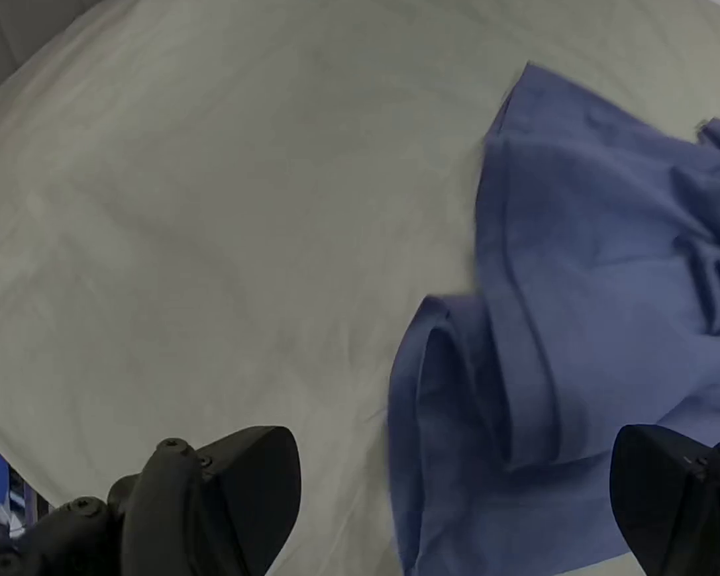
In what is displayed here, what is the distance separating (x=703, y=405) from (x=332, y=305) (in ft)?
0.638

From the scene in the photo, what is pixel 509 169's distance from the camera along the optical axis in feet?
0.540

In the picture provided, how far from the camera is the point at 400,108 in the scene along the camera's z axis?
0.224 meters

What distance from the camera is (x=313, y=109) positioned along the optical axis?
23.0cm

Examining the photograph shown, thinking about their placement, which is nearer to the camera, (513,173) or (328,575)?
(328,575)

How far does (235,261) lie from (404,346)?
0.092 m

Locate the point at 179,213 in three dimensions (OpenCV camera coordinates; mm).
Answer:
(-105, -39, 199)

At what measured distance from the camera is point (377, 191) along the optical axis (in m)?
0.194

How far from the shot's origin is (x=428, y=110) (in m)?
0.221

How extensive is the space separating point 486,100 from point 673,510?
0.819 ft

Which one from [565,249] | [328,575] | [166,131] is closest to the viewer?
[328,575]

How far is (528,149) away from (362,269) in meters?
0.101

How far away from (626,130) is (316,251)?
0.728ft

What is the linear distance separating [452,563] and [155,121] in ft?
1.042

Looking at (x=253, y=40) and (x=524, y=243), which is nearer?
(x=524, y=243)

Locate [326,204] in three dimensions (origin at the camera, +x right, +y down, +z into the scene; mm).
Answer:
(-18, -42, 192)

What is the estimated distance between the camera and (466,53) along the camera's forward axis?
0.254m

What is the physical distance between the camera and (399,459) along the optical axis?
0.436ft

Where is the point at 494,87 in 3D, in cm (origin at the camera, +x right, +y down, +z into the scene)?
(9.1, -14.5, 23.1)

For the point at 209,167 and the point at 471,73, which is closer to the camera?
the point at 209,167

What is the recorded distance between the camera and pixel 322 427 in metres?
0.145

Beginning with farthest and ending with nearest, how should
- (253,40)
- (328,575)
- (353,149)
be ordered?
(253,40) → (353,149) → (328,575)

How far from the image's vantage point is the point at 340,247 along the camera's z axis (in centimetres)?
18.0
